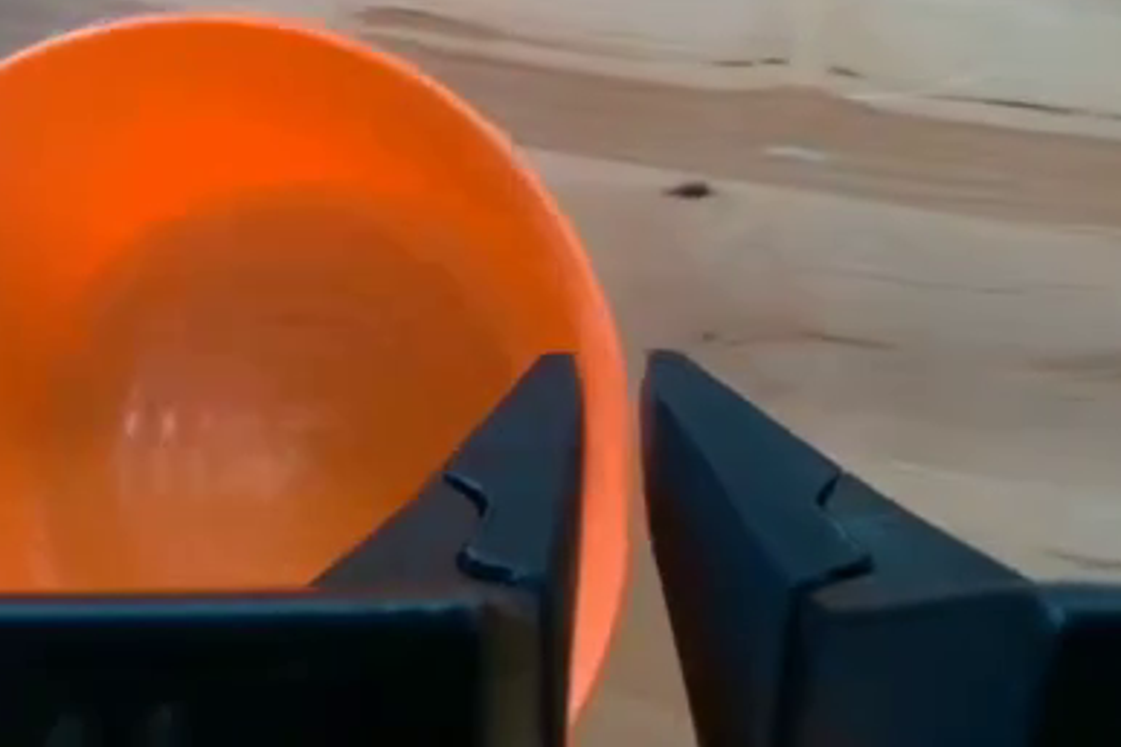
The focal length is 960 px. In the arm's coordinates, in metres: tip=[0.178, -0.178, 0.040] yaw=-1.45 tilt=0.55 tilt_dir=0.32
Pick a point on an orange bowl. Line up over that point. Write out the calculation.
Orange bowl: pixel (164, 373)
Going straight down, the gripper lands at: (630, 403)
Gap right in the image ≈ -0.072 m
Gap up in the image ≈ 0.005 m
Image right, in the arm's axes = (cos(yaw), sin(yaw)) = (cos(-1.45), sin(-1.45)) = (0.121, -0.993)
Image up, in the arm's axes = (-sin(yaw), cos(yaw)) = (0.993, 0.121)
Move = gap right * image right + gap up * image up = -0.072 * (0.121, -0.993) + 0.005 * (0.993, 0.121) = (-0.004, 0.072) m
Target = tip + move = (0.178, -0.178) + (-0.004, 0.072) = (0.174, -0.106) m
Distance to move = sqrt((-0.004)^2 + 0.072^2) = 0.072 m
Lined up before the move (within 0.02 m)? 0.072 >= 0.02, so no
